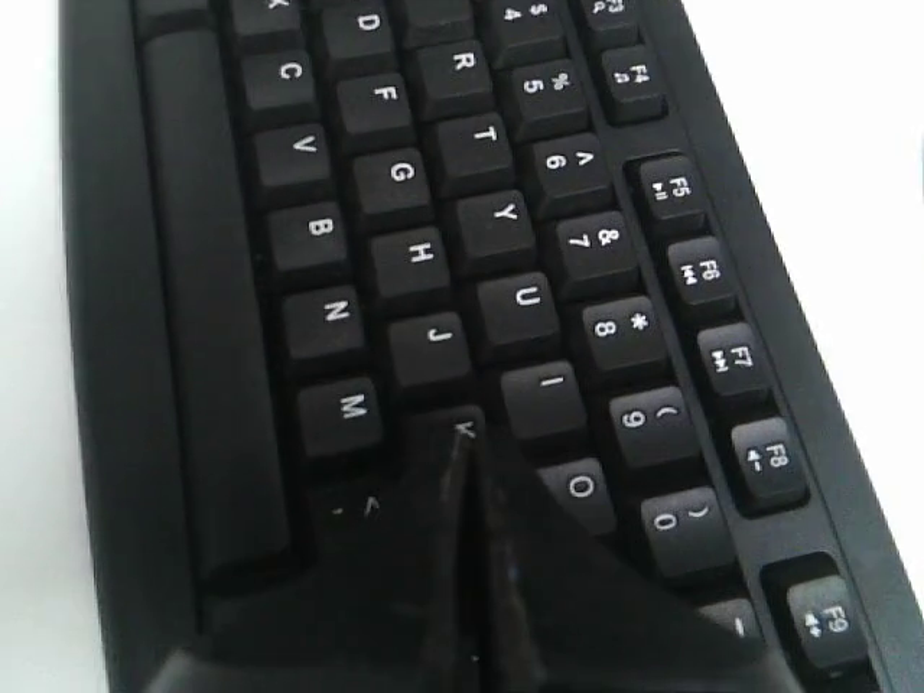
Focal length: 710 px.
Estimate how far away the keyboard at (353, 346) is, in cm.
13.9
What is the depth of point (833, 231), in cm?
17.4
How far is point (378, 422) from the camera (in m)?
0.131
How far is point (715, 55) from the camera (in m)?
0.185
